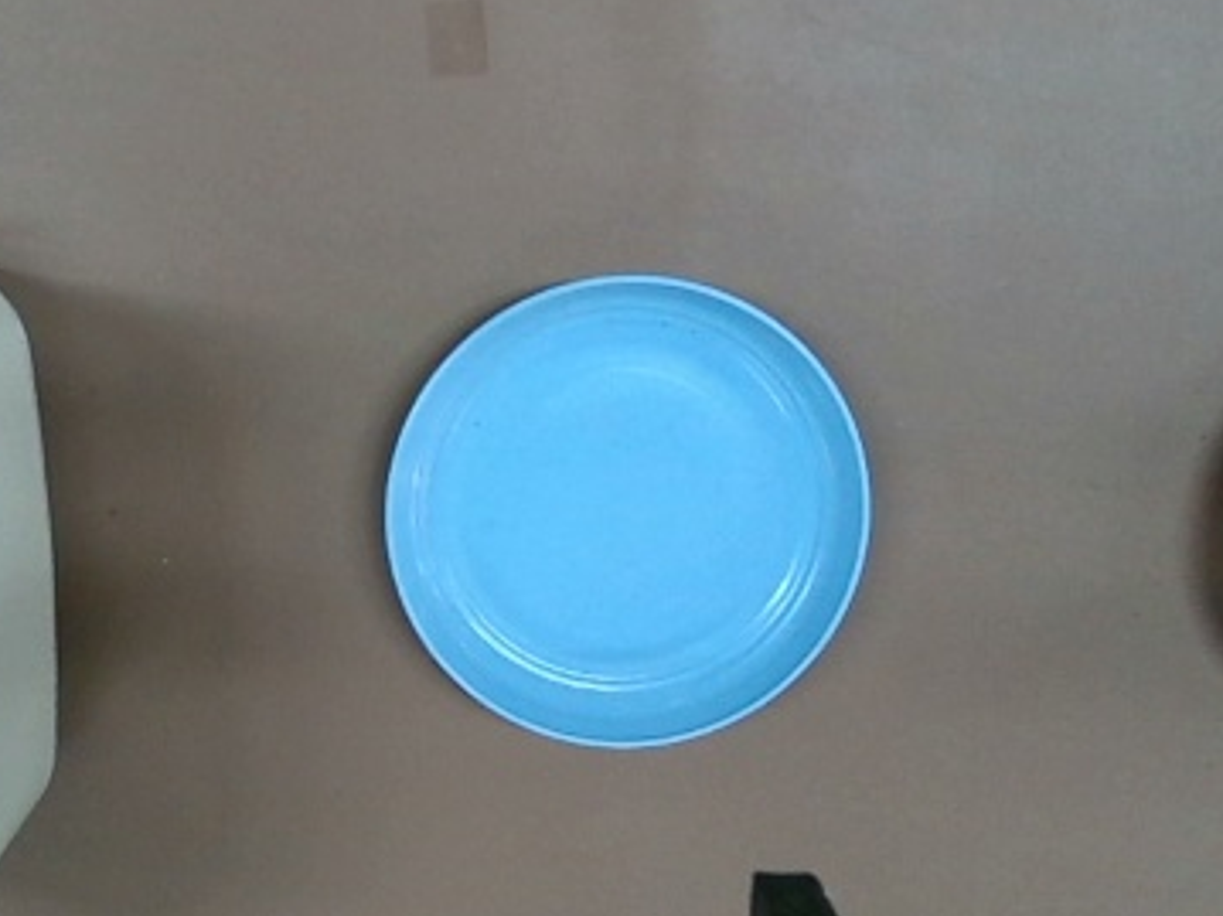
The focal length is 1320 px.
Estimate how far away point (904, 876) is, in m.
0.592
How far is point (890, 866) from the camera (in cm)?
59.1
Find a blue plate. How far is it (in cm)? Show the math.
Pixel: (625, 488)
Edge pixels: (386, 510), (867, 510)
Size in the image = 867 - 386 = 481 px
True size ≈ 20.0 cm
Depth = focal length · true size / size in the image = 1320 · 20.0 / 481 = 54.9 cm
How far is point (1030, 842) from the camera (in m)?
0.590
